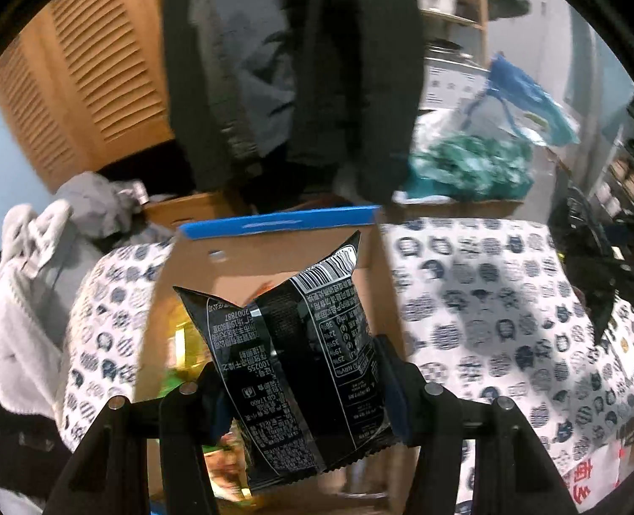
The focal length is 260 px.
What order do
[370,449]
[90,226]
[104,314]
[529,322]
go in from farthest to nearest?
1. [90,226]
2. [104,314]
3. [529,322]
4. [370,449]

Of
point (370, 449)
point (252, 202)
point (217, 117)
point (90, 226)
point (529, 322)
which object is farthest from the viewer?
point (252, 202)

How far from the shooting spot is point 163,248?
1.272 feet

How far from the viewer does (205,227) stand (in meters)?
0.268

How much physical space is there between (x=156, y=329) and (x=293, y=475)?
0.645ft

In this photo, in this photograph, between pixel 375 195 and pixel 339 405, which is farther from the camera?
pixel 375 195

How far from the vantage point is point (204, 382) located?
76 millimetres

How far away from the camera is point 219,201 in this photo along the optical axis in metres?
0.722

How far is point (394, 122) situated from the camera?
373 mm

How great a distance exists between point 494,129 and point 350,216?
446mm

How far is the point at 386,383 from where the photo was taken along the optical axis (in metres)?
0.083

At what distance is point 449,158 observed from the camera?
420 millimetres

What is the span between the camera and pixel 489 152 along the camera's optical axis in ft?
1.380

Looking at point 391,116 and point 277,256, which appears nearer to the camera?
point 277,256

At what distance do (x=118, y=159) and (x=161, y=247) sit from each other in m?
0.446

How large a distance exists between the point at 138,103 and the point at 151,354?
0.604 metres

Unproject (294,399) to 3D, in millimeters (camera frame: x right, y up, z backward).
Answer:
(-8, -50, -81)

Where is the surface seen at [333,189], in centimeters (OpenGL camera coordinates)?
(4.8, 19.9, -73.6)

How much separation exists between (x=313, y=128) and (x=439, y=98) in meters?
0.393

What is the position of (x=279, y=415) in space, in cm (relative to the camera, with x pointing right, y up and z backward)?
(-1.3, -5.6, -7.9)

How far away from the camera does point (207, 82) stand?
1.221 ft

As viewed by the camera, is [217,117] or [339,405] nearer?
[339,405]

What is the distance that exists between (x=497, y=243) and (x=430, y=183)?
16.7 centimetres
